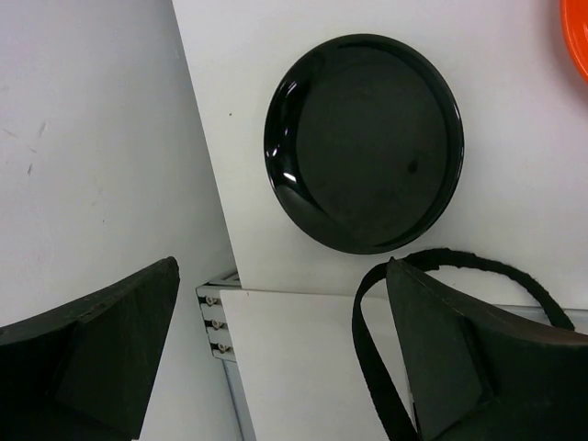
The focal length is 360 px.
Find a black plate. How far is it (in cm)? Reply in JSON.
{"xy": [364, 138], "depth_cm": 24.7}
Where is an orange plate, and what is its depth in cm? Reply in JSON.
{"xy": [572, 25], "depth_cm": 16.9}
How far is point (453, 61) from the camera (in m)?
0.21
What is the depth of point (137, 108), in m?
0.37
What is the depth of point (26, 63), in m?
0.30
